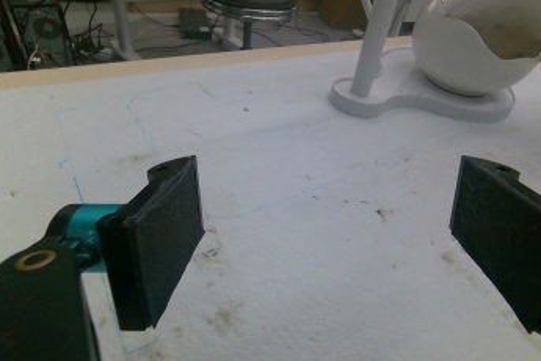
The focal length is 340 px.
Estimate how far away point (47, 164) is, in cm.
22.6
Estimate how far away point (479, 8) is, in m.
0.317
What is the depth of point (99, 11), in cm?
201.5
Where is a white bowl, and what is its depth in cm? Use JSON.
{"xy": [461, 66], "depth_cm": 34.6}
